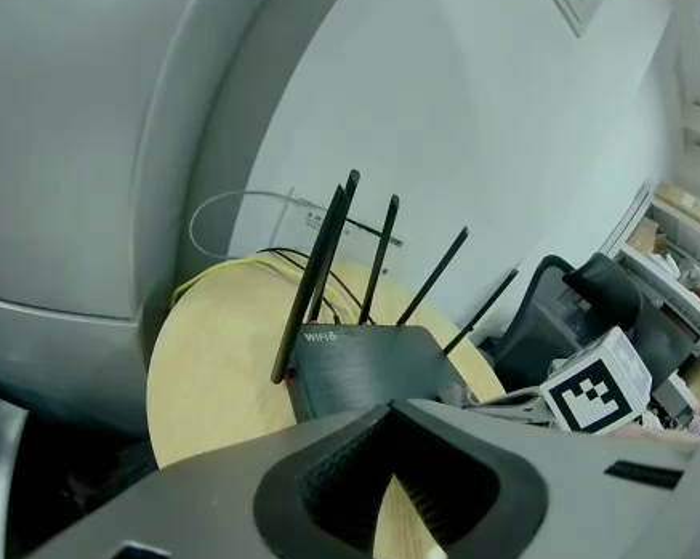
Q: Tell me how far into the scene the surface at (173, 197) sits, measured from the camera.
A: 50.6cm
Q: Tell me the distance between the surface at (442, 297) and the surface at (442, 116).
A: 57.1cm
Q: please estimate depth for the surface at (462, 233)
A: 32.1cm
